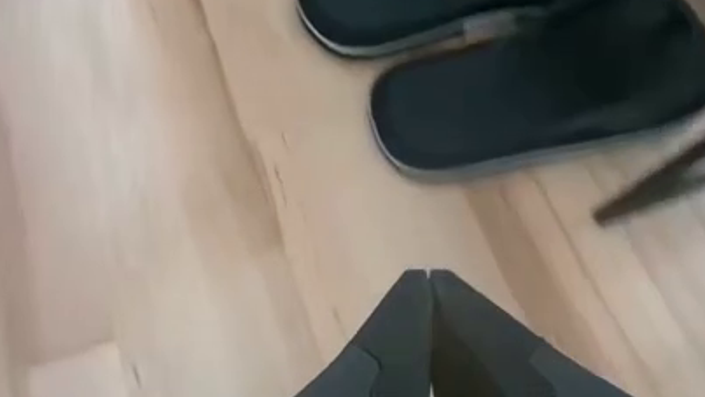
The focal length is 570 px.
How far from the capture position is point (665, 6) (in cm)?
37.4

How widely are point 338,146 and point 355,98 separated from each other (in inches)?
1.46

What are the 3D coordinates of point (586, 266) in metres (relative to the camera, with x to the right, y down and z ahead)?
(0.137, 0.040, 0.326)

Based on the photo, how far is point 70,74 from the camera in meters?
0.348

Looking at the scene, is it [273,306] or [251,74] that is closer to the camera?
[273,306]

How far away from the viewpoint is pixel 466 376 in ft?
0.256

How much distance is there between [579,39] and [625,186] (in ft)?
0.329

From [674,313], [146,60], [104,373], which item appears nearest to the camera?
[104,373]

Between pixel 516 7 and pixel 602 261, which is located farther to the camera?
pixel 516 7

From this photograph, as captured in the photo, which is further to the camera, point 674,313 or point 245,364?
point 674,313

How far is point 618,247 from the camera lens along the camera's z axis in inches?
13.15

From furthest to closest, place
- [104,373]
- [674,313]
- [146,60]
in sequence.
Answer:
[146,60], [674,313], [104,373]

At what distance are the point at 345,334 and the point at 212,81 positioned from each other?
0.176 m

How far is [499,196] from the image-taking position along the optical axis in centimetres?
34.1

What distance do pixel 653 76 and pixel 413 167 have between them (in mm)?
172

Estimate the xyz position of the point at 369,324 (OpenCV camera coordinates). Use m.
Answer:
(0.003, 0.018, 0.081)

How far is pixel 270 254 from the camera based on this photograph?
0.311 metres

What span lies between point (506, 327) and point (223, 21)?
0.345 m

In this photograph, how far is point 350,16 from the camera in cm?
36.7

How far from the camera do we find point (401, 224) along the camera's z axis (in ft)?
1.071

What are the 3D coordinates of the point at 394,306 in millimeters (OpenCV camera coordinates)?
(7, 17, 88)

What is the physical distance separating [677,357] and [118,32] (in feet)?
1.266

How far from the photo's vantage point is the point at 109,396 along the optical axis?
273 millimetres
